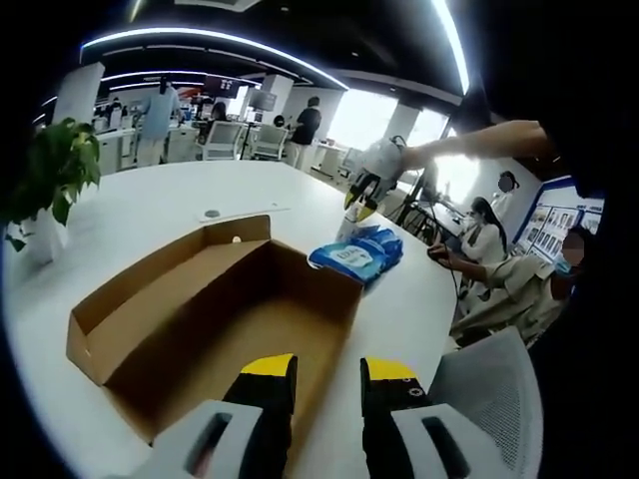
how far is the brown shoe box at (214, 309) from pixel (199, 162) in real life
0.889 m.
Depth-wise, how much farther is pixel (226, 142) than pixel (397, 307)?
1.553 m.
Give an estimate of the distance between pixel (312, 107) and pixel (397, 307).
3.260 m.
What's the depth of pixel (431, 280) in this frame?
0.569 m.
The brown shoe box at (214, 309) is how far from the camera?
0.218 m.
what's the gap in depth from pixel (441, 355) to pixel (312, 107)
2.234 m.
